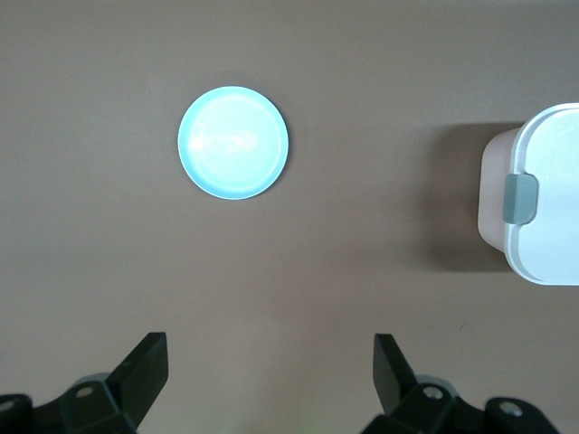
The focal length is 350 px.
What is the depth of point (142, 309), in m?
0.659
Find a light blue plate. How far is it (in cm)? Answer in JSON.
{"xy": [232, 140], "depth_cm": 59.4}
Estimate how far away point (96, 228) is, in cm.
63.5
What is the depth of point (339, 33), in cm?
56.7
